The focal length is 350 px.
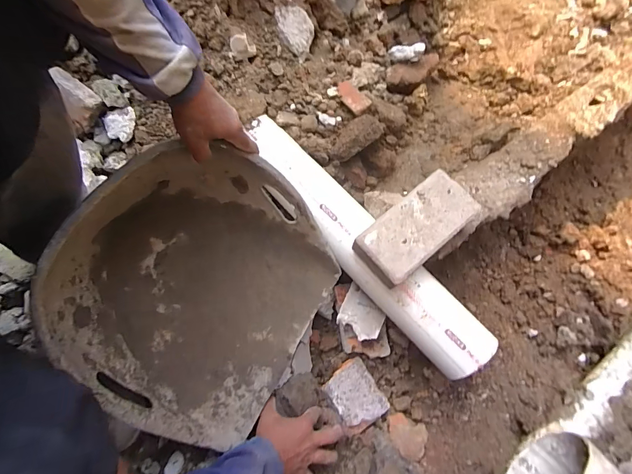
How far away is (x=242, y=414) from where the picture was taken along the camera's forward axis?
559 mm

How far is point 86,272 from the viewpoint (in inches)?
18.88

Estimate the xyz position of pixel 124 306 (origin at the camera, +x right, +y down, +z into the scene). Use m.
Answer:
(-0.282, 0.102, 0.518)

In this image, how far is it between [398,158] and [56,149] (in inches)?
24.70

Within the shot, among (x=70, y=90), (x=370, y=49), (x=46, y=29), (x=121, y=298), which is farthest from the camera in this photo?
(x=370, y=49)

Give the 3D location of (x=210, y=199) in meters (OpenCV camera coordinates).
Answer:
(-0.179, -0.063, 0.597)

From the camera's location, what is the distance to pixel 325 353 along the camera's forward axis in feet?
2.467

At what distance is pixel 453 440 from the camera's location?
0.689 meters

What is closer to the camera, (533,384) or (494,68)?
(533,384)

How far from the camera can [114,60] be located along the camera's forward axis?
34.4cm

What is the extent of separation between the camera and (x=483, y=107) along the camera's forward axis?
0.858m

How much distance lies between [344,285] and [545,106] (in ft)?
2.014

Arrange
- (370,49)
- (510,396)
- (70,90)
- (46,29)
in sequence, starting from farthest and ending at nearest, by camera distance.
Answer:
(370,49)
(510,396)
(70,90)
(46,29)

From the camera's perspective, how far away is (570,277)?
33.47 inches

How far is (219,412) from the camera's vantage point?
21.46 inches

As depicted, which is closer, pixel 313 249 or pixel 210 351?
pixel 210 351

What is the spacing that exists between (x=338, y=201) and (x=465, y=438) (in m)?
0.526

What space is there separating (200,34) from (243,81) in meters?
0.114

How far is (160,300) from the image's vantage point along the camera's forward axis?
1.809 ft

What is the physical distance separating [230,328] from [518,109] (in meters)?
0.801

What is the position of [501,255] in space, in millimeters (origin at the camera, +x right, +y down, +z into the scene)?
(457, 44, 867)

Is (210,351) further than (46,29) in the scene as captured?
Yes

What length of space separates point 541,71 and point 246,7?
69.5 cm
